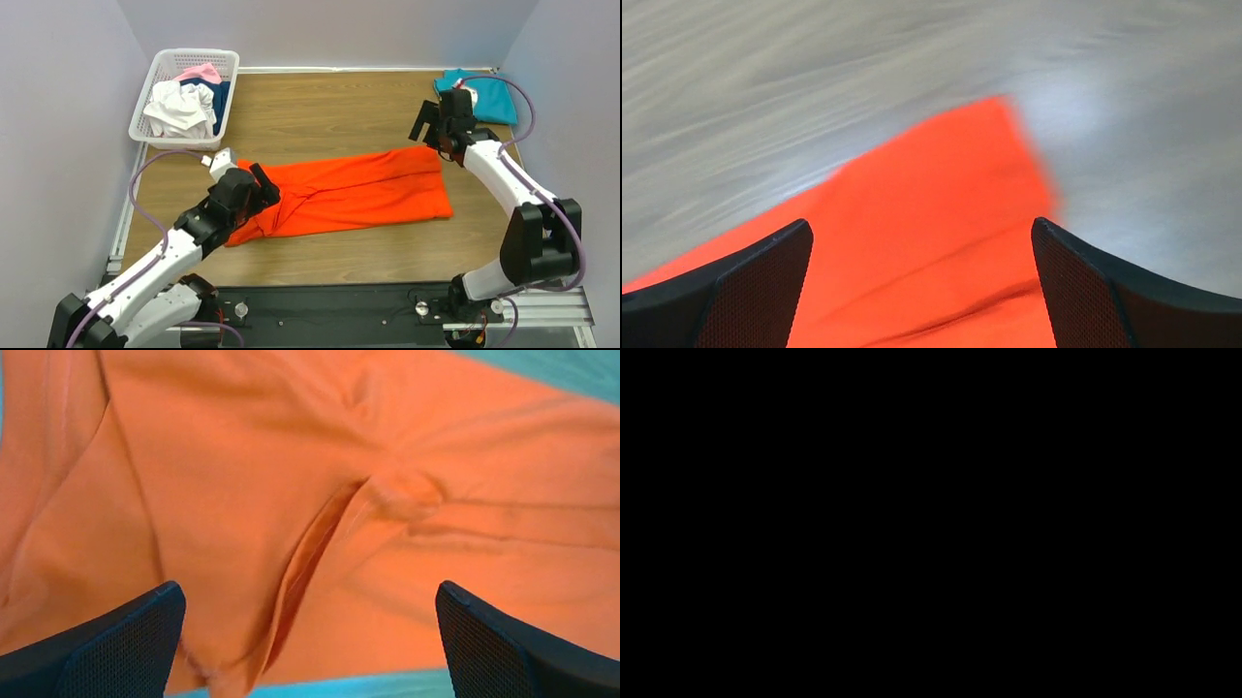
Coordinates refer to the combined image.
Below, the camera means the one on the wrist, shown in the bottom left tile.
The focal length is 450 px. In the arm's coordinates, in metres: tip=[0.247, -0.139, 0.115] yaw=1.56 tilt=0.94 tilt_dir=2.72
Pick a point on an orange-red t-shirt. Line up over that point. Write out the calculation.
Orange-red t-shirt: pixel (242, 451)
Going straight down, the gripper lands at: (223, 566)
Error right in the image ≈ 0.011 m
Error up in the image ≈ 0.061 m
Image right, in the arm's axes = (cos(yaw), sin(yaw)) = (cos(1.56), sin(1.56)) = (0.011, 1.000)
Image up, in the arm's axes = (-sin(yaw), cos(yaw)) = (-1.000, 0.011)
Move = error right * image right + error up * image up = 0.011 * (0.011, 1.000) + 0.061 * (-1.000, 0.011) = (-0.061, 0.012) m
Target = tip + move = (0.247, -0.139) + (-0.061, 0.012) = (0.186, -0.127) m
Length of the move = sqrt((-0.061)^2 + 0.012^2) = 0.062 m
Lined up already (within 0.02 m)? 0.062 >= 0.02, so no
